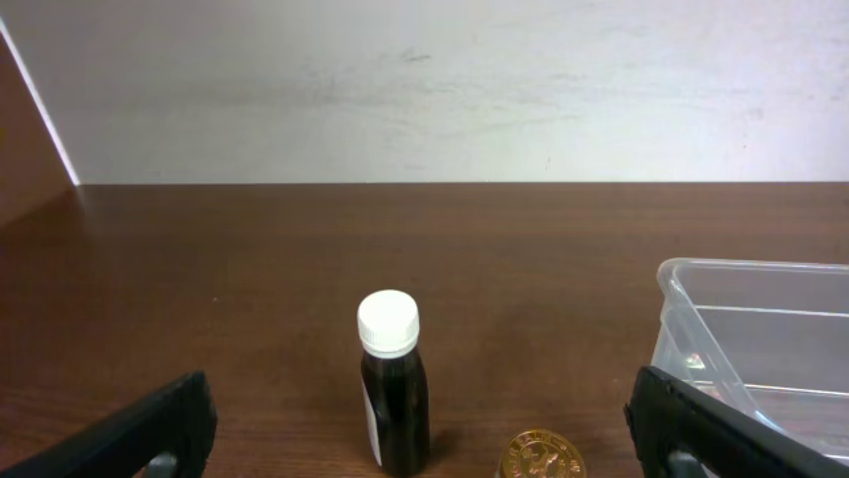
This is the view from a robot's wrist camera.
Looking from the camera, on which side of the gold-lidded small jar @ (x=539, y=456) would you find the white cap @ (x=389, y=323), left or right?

left

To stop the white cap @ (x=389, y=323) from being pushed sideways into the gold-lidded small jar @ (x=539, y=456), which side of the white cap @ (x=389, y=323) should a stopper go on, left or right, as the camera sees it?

right

